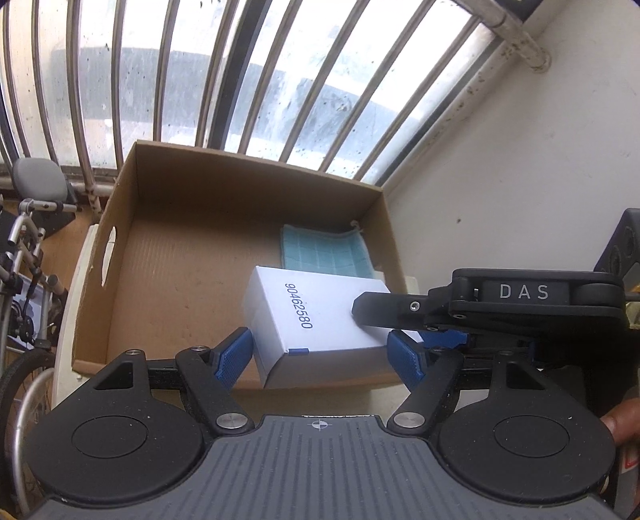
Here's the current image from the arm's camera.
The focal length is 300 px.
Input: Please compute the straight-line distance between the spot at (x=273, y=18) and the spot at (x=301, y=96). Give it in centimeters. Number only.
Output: 21.1
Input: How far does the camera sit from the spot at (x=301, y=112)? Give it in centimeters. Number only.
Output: 63.3
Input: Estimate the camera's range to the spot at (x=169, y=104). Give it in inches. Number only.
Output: 21.6
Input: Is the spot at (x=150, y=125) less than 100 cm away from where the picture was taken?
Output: Yes
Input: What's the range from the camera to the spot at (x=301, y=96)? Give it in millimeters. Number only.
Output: 617
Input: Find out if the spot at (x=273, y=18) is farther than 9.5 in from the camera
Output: Yes
